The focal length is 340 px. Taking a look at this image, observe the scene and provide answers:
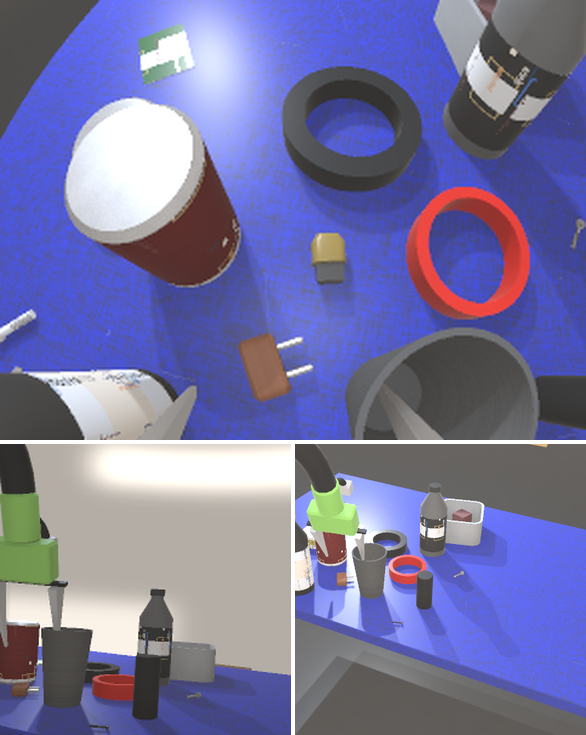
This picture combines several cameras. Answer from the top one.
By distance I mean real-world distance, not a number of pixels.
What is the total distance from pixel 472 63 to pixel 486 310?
0.176 meters

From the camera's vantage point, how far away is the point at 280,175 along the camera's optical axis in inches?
10.24

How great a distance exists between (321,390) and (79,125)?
0.322 metres

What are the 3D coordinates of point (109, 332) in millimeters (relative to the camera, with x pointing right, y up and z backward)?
(-135, -82, -218)

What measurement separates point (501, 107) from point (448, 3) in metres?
0.173

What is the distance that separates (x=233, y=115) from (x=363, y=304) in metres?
0.186

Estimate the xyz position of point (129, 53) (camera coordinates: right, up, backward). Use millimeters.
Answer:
(-181, 188, -323)

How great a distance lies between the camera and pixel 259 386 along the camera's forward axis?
0.624 feet

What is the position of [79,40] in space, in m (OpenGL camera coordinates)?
(-0.274, 0.235, -0.343)

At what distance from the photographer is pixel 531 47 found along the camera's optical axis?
15.5cm

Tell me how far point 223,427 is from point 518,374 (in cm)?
17.9

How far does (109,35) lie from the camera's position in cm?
34.1

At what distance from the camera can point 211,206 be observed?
0.164 m

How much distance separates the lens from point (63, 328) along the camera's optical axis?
218mm

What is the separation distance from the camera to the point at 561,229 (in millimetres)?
240

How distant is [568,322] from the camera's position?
21.1 centimetres

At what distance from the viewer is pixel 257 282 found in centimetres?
23.1
